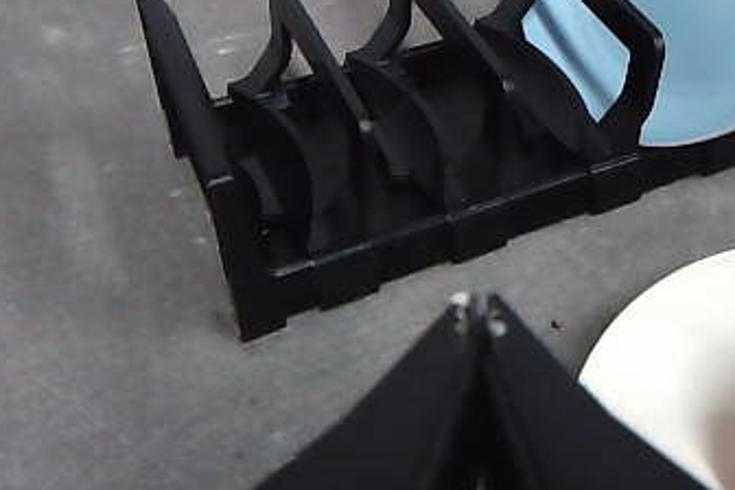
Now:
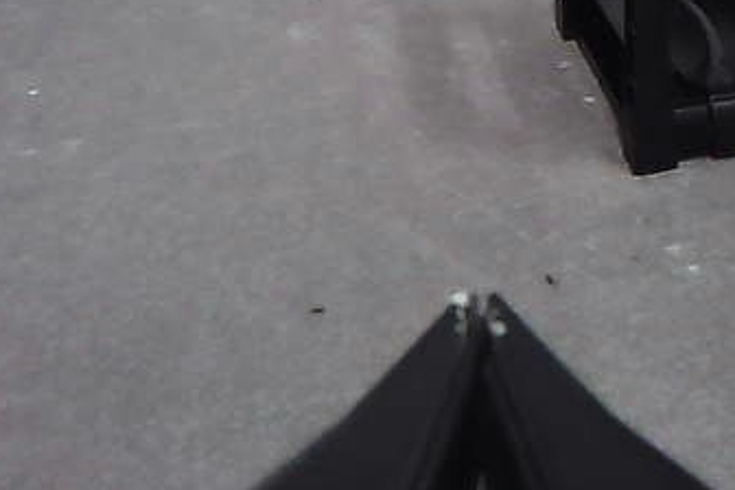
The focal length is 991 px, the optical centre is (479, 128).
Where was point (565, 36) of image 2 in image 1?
[178, 153]
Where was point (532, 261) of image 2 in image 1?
[133, 475]
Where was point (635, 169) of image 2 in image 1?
[244, 333]
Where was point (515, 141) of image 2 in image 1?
[119, 307]
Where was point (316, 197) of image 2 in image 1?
out of view
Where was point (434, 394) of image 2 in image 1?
on the gripper
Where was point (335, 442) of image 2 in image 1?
on the gripper
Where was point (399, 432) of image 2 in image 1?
on the gripper
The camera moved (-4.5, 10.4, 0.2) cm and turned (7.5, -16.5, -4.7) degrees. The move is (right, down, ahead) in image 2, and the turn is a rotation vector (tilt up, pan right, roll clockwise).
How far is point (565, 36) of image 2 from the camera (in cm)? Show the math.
Same point in image 1: (178, 153)
Lens distortion: small
With the camera's turn undone = (178, 153) rotated by (-7.5, 16.5, 4.7) degrees = (464, 268)
Disparity in y = 268 - 36 = 232 px
Pixels from centre = 268 - 128 = 140 px
Depth = (focal length · move down - pixels from centre · move ahead) / disparity = (991 · 10.4 - 140 · 0.2) / 232 = (10306.4 - 28) / 232 = 10278.4 / 232 = 44.3 cm
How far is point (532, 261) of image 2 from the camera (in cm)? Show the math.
Same point in image 1: (133, 475)
Lens distortion: small
With the camera's turn undone = (133, 475) rotated by (-7.5, 16.5, 4.7) degrees = (390, 584)
Disparity in y = 584 - 261 = 323 px
Pixels from centre = 584 - 128 = 456 px
Depth = (focal length · move down - pixels from centre · move ahead) / disparity = (991 · 10.4 - 456 · 0.2) / 323 = (10306.4 - 91.2) / 323 = 10215.2 / 323 = 31.6 cm
